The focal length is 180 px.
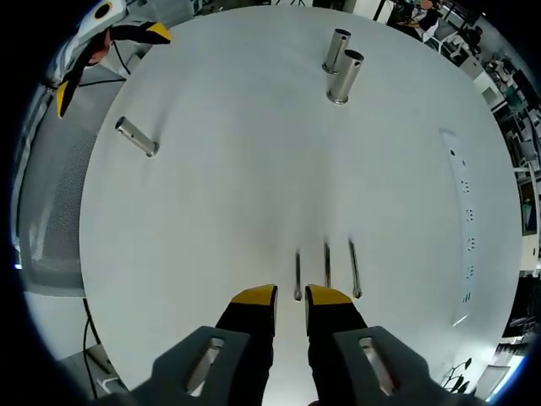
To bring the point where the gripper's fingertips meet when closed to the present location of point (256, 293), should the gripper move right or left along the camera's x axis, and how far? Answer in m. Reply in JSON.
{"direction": "left", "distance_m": 0.018}

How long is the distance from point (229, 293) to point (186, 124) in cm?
17.9

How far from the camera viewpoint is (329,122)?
16.6cm

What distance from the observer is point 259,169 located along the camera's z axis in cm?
15.5

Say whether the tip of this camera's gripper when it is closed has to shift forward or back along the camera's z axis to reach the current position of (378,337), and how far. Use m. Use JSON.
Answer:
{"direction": "back", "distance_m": 0.077}

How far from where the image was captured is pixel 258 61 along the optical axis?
0.603 ft

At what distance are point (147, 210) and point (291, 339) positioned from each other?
18.8cm

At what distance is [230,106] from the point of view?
168 mm

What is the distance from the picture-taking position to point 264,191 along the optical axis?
15.2cm

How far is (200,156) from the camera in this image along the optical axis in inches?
6.19

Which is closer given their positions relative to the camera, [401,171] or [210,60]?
[401,171]

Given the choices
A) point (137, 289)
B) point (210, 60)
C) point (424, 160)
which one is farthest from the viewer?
point (210, 60)

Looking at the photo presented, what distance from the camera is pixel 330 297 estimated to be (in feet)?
0.28

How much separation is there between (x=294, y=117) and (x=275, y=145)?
0.126 feet

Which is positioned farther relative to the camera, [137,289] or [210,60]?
[210,60]

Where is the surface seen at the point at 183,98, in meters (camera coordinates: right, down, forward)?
(-0.124, -0.138, 0.172)

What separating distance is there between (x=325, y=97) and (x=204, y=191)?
164mm

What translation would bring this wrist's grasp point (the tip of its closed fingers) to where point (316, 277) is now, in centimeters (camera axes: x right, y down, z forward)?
(2.5, -0.3, 1.5)

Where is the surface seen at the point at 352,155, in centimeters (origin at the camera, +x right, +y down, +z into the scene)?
(6.9, -5.1, 16.0)

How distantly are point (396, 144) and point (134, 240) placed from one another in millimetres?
308

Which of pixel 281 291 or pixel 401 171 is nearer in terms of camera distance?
pixel 281 291

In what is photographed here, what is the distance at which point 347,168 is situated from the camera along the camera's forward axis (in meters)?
0.16

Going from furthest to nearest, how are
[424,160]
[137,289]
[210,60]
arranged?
[210,60], [424,160], [137,289]

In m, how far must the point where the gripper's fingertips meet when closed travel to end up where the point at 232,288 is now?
0.05

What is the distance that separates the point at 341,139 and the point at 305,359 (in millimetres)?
221

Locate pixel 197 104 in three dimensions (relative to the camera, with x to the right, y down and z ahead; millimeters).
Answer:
(-99, -121, 169)

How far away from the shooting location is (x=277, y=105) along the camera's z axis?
0.553 ft
